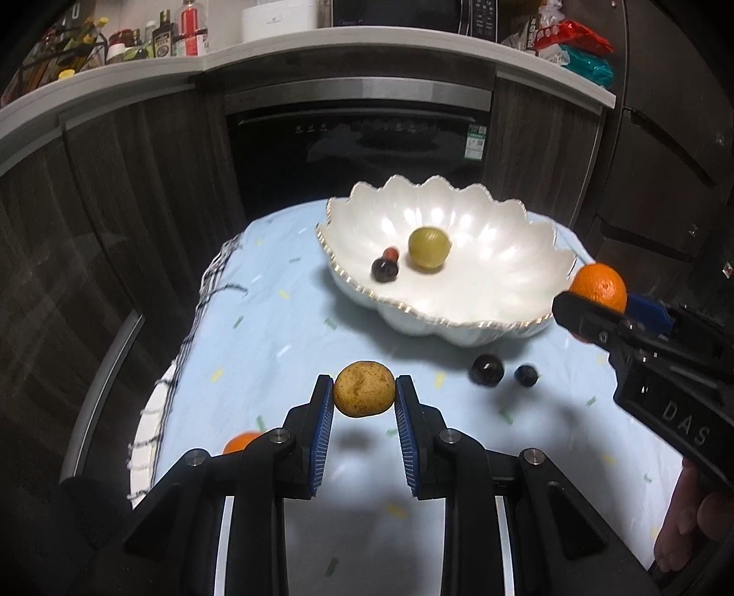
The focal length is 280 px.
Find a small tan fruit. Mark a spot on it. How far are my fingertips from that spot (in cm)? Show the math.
Where the fingertips would meet: at (363, 385), depth ~ 13.1 cm
Small tan fruit: at (365, 385), depth ~ 10.4 cm
Forward = object depth - fingertip depth = 10.4 - 13.1 = -2.7 cm
Right of the fingertips ~ 0.1 cm
Down from the fingertips ~ -0.7 cm
Distance = sqrt(forward**2 + right**2 + down**2) = sqrt((-2.7)**2 + 0.1**2 + (-0.7)**2) = 2.8 cm
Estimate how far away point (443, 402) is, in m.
0.206
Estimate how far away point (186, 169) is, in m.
0.429
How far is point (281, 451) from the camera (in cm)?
6.8
